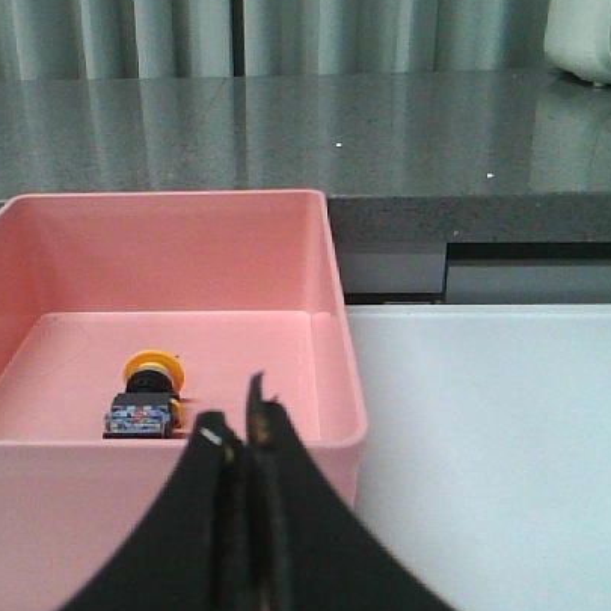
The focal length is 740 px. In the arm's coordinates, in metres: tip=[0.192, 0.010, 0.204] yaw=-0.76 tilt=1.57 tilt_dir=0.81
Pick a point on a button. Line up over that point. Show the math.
Button: at (147, 396)
Where the gripper would land: below the image
Offset right in the image ≈ -0.062 m
Offset up in the image ≈ 0.274 m
Image right, in the arm's axes = (cos(yaw), sin(yaw)) = (cos(-0.76), sin(-0.76)) = (0.725, -0.689)
Image up, in the arm's axes = (-sin(yaw), cos(yaw)) = (0.689, 0.725)
Move = offset right × image right + offset up × image up = -0.062 × (0.725, -0.689) + 0.274 × (0.689, 0.725) = (0.144, 0.241) m
New position = tip + move = (0.192, 0.010) + (0.144, 0.241) = (0.336, 0.251) m
Distance to move = √(0.144² + 0.241²) = 0.281 m
Lined up before moving (within 0.02 m)? 0.281 ≥ 0.02, so no
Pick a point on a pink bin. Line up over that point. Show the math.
Pink bin: at (70, 521)
Where the gripper would land: below the image
Offset right in the image ≈ -0.076 m
Offset up in the image ≈ 0.143 m
Image right, in the arm's axes = (cos(yaw), sin(yaw)) = (cos(-0.76), sin(-0.76)) = (0.725, -0.689)
Image up, in the arm's axes = (-sin(yaw), cos(yaw)) = (0.689, 0.725)
Move = offset right × image right + offset up × image up = -0.076 × (0.725, -0.689) + 0.143 × (0.689, 0.725) = (0.043, 0.156) m
New position = tip + move = (0.192, 0.010) + (0.043, 0.156) = (0.235, 0.166) m
Distance to move = √(0.043² + 0.156²) = 0.162 m
Lined up before moving (within 0.02 m)? 0.162 ≥ 0.02, so no
